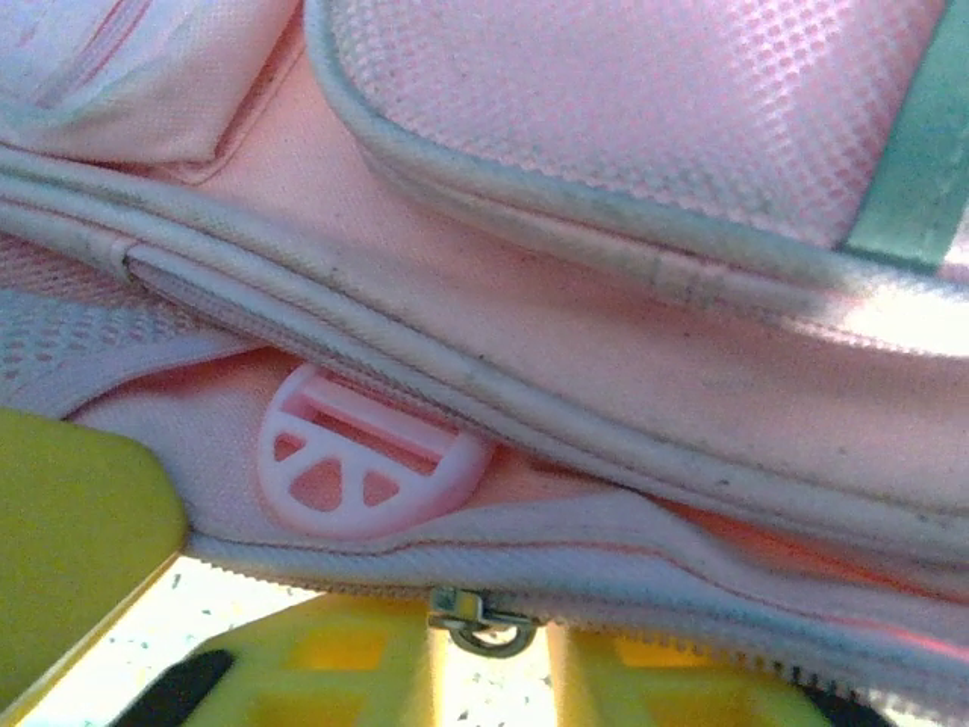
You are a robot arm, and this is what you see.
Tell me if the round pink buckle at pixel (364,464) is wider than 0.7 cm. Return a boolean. true
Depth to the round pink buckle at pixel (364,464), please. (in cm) 7.5
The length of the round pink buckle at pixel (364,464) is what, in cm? 2.8
